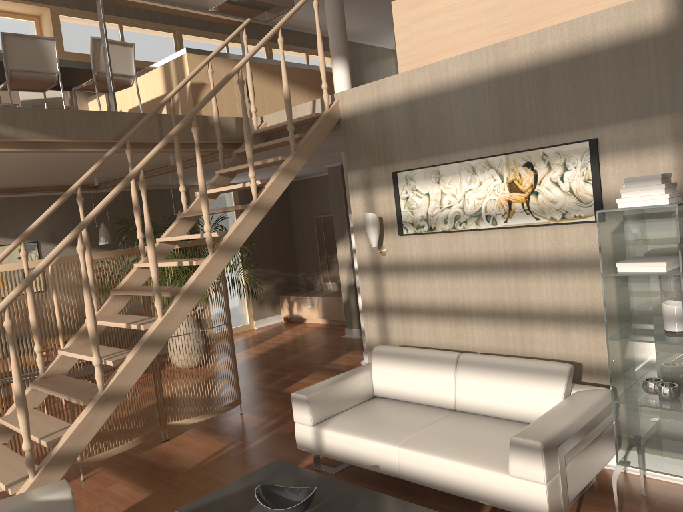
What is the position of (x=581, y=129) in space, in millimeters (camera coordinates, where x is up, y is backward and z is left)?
(752, -3503, -1420)

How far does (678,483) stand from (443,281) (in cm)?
188

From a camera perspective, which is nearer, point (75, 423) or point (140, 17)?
point (75, 423)

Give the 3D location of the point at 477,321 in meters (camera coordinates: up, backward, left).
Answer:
(-0.46, -4.17, -0.96)

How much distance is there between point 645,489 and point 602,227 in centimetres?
156

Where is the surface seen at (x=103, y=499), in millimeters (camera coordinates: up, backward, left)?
(-1637, -3983, 1601)

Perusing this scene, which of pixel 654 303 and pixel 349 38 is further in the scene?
pixel 349 38

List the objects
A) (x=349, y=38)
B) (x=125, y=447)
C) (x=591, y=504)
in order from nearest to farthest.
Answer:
(x=591, y=504)
(x=125, y=447)
(x=349, y=38)

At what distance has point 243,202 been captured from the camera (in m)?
9.67

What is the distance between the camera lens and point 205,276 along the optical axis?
3849mm

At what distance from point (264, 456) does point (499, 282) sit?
214 cm

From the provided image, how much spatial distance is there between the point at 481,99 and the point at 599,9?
85 centimetres

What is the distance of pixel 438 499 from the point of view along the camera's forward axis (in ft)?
11.4

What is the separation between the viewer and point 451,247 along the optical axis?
13.9 ft

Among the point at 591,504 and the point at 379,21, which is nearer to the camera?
the point at 591,504

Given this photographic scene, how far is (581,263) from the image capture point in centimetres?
360

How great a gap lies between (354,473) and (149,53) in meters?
6.96

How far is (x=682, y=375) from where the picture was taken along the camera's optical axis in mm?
3039

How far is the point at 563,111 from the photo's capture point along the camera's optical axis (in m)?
3.56

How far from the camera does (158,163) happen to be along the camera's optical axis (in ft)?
20.7

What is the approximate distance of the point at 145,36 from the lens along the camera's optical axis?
27.9ft

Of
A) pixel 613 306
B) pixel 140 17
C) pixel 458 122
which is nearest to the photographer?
pixel 613 306

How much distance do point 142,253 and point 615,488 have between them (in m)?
3.52
